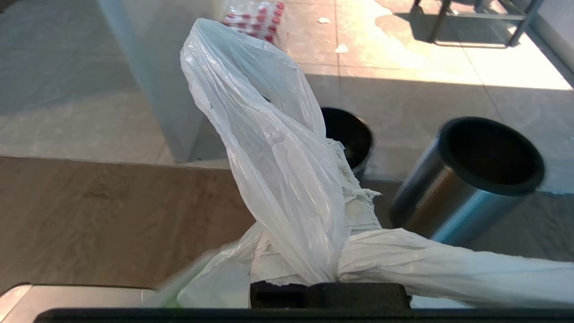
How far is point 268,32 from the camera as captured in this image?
1065 mm

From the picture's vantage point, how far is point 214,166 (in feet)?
3.092

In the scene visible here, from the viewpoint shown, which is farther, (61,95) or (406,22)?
(406,22)

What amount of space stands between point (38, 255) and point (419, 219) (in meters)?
0.989

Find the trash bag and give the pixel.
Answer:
(278, 161)

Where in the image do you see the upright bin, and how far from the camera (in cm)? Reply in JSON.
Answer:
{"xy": [350, 134], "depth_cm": 68.4}

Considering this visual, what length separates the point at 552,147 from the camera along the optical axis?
1026 millimetres

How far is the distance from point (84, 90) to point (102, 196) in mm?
569

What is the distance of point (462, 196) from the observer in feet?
1.944

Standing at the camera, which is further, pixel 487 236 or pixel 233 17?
pixel 233 17

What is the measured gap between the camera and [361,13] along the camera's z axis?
163.1cm

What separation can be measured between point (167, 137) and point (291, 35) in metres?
0.921

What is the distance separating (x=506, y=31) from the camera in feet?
5.071

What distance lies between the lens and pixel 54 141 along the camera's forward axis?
3.284ft

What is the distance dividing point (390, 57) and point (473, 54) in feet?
1.393

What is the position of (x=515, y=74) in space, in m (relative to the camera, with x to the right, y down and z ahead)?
(1.047, -0.405, 1.300)

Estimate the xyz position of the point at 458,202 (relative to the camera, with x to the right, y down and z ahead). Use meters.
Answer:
(0.366, 0.085, 0.609)

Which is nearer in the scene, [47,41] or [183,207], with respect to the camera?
[183,207]

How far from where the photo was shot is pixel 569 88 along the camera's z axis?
125.2 centimetres
